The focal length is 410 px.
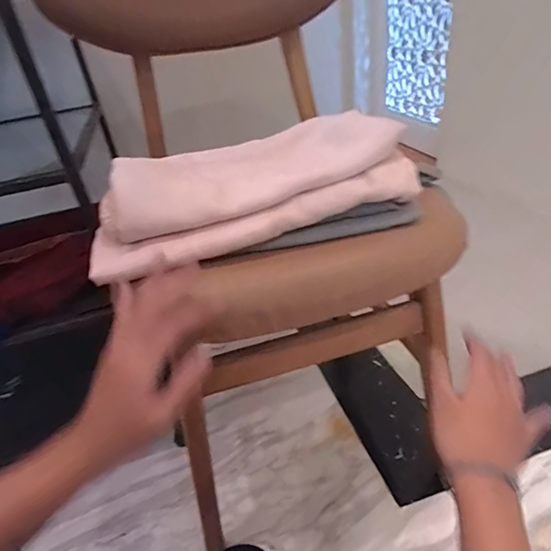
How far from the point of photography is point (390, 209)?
1.450 feet

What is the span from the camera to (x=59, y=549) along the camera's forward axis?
67.2cm

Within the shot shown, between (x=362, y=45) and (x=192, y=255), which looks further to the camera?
(x=362, y=45)

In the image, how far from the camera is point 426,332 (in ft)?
1.744

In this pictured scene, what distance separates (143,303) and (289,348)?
8.18 inches

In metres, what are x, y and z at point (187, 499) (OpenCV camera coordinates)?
(-0.153, 0.390, 0.720)

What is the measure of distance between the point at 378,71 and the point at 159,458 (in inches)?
91.46

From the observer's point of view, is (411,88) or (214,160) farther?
(411,88)

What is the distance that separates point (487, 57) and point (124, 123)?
5.183 ft

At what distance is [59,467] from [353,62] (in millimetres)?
2299

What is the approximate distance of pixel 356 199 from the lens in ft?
1.381

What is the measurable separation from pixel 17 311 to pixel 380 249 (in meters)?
0.530

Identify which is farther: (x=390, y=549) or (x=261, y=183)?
(x=390, y=549)

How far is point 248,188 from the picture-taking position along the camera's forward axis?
0.433m

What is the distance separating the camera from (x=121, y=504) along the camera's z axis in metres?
0.726

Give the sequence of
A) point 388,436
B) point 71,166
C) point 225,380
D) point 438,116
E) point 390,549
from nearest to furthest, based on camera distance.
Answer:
point 225,380 < point 71,166 < point 390,549 < point 388,436 < point 438,116

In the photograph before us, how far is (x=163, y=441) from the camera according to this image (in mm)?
799

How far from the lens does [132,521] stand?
69.8 cm

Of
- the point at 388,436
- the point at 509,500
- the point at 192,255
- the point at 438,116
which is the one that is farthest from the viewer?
the point at 438,116

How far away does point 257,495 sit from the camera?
71.1 centimetres

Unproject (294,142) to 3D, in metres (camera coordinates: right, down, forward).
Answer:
(0.024, -0.165, 0.512)

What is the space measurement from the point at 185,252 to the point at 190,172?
0.129m

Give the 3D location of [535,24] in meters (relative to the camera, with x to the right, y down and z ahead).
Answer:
(0.991, -0.955, 1.568)
